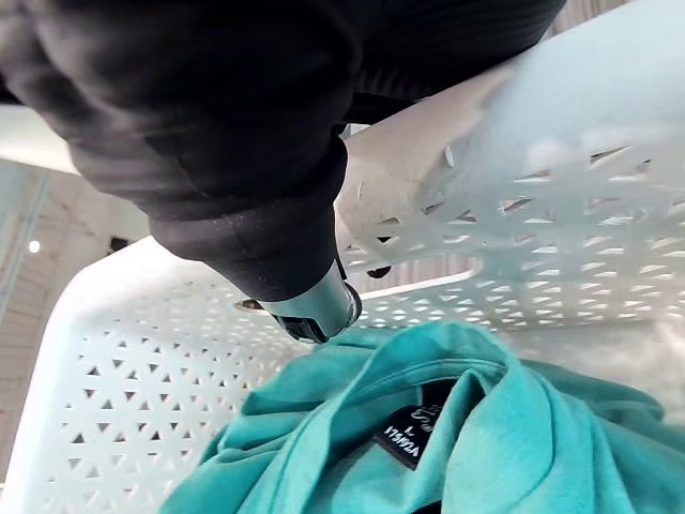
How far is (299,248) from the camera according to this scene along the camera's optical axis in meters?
0.063

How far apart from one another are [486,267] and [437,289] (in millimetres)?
32

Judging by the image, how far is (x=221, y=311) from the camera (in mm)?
176

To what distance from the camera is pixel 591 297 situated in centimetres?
14.7

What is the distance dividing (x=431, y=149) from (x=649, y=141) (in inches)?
1.67

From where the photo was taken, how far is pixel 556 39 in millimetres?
60

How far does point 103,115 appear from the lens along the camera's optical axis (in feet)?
0.134

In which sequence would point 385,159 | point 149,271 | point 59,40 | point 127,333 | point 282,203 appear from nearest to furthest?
1. point 59,40
2. point 282,203
3. point 385,159
4. point 149,271
5. point 127,333

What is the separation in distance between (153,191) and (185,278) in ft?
0.288

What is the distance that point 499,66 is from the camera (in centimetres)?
6.6

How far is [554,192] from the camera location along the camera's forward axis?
0.259 feet

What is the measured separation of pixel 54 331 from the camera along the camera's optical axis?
0.162 meters

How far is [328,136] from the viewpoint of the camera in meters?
0.057

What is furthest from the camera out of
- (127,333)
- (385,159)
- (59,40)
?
(127,333)

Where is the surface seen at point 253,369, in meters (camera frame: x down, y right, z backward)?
(0.079, -0.064, -0.251)

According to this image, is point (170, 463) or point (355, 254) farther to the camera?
point (170, 463)

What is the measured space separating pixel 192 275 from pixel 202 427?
5.37 inches

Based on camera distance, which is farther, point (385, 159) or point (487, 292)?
point (487, 292)

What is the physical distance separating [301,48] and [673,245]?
129mm

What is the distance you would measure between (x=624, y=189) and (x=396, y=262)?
0.063m

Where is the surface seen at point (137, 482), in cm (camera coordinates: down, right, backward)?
(12.1, -11.3, -18.0)

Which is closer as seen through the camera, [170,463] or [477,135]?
[477,135]

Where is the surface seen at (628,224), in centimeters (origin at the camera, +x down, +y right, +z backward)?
(-1.3, 8.4, -9.1)
